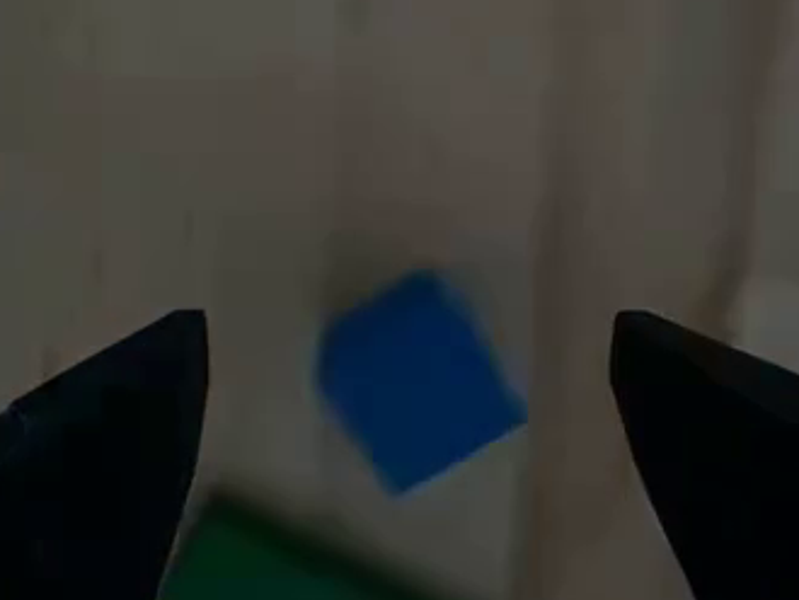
Input: Distance of the small blue block from the gripper fingertips?
1) 0.029 meters
2) 0.047 meters
Output: 2
